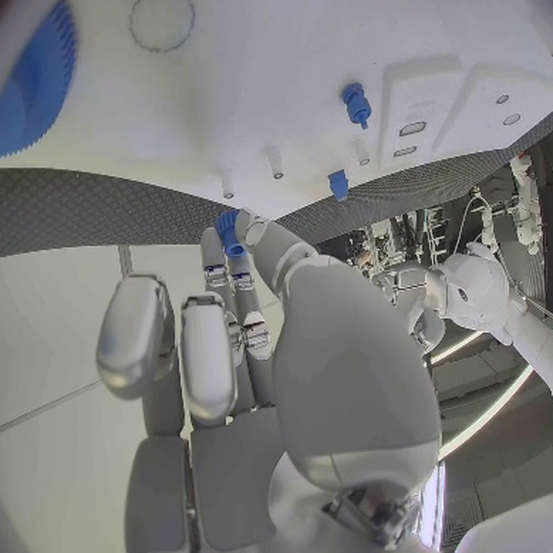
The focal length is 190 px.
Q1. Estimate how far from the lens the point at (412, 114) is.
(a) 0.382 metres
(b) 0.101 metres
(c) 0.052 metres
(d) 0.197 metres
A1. (b)

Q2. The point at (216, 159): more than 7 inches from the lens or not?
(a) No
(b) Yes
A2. (a)

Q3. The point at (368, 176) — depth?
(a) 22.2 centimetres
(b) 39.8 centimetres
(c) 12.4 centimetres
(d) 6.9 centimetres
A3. (a)

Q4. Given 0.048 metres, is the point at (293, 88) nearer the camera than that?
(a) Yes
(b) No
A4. (b)

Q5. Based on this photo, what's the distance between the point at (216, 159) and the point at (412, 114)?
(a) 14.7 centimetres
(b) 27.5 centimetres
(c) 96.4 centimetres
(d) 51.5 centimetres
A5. (a)

